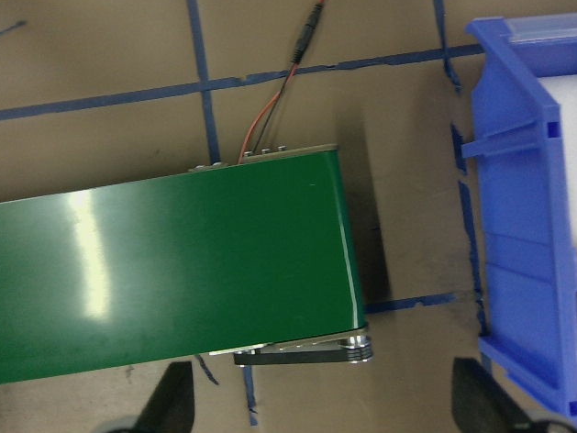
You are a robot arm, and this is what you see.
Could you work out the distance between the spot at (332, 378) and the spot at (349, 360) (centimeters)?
Somewhere around 8.6 cm.
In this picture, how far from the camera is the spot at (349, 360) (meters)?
Somewhere near 0.356 m.
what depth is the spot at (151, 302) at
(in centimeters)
I'd say 35.5 cm.
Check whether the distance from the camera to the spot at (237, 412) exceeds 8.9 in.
Yep.
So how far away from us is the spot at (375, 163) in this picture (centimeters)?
Its depth is about 41.8 cm.
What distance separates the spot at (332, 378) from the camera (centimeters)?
About 43.0 cm.
